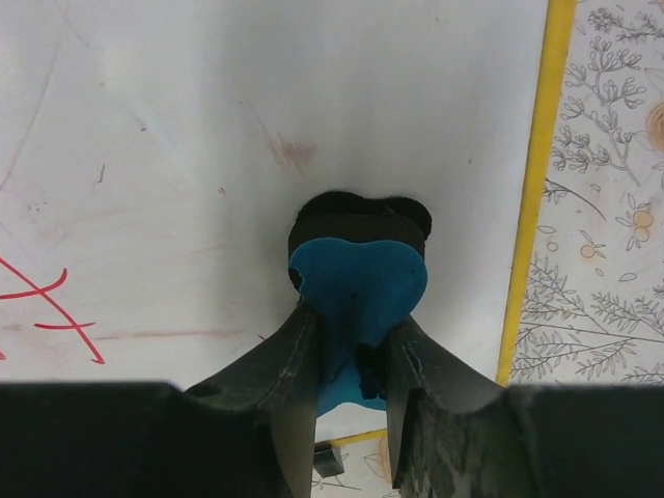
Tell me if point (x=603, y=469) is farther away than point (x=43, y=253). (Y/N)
N.
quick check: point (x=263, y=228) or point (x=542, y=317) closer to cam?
Point (x=263, y=228).
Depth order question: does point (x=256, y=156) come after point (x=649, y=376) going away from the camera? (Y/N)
N.
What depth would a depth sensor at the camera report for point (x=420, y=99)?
About 112 millimetres.
